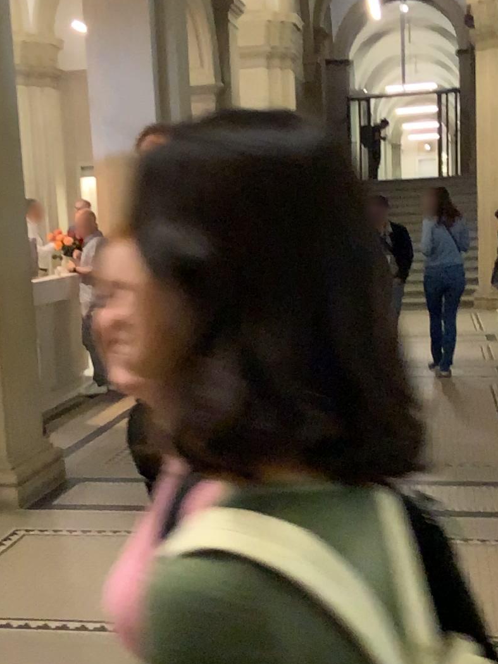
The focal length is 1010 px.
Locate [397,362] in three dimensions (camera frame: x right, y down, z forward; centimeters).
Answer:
(12, 2, 79)

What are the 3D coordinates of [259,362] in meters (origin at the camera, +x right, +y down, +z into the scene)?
(0.01, 0.02, 0.75)

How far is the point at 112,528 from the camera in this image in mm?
4947

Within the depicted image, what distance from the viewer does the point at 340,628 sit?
708mm

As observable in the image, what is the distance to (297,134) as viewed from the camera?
797mm

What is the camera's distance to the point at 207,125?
816mm

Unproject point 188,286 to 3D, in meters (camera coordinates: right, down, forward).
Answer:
(-0.05, -0.04, 0.79)

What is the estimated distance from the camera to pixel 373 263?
766mm

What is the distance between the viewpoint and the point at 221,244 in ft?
2.52

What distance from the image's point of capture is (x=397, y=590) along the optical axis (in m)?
0.73

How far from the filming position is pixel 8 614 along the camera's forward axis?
4073 millimetres

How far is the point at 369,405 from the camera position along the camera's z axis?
772mm
